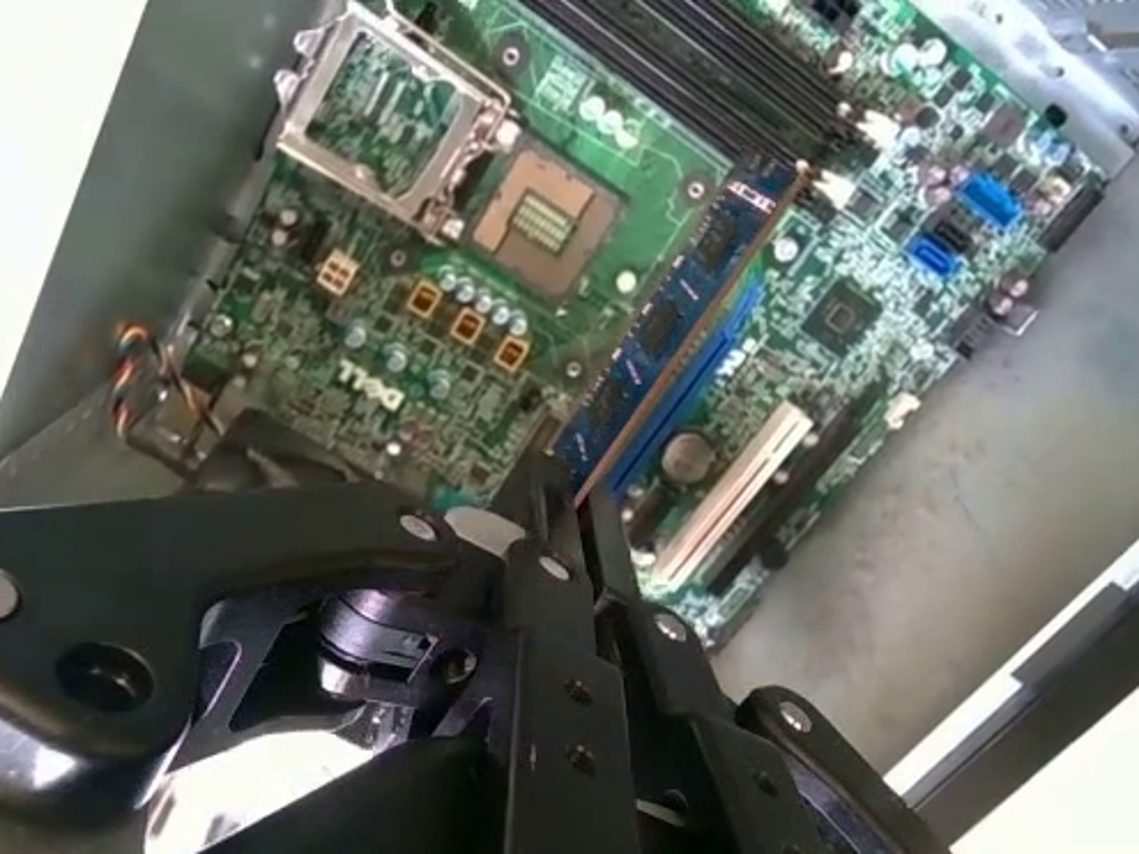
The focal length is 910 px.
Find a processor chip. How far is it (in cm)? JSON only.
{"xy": [544, 226], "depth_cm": 31.7}
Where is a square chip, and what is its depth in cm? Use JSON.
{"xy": [845, 314], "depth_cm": 33.0}
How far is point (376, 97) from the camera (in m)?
0.298
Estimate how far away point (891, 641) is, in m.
0.305
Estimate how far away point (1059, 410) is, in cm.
28.6
